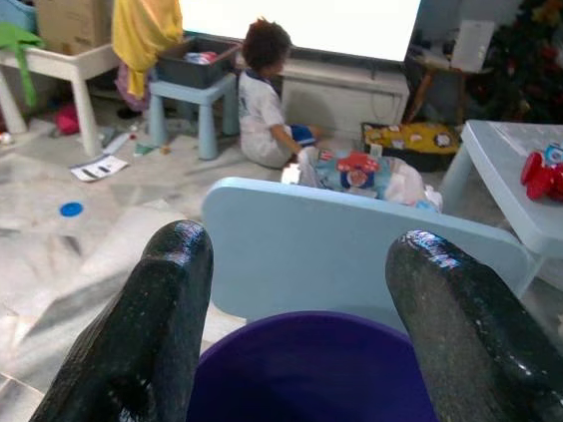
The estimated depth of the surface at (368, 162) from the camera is 135.5 centimeters.
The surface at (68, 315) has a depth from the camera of 101.2 centimeters.
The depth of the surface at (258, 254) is 48.1 centimeters.
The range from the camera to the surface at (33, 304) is 102.9 centimeters.
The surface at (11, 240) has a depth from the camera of 119.0 centimeters.
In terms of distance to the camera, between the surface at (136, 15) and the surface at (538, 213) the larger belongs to the surface at (136, 15).
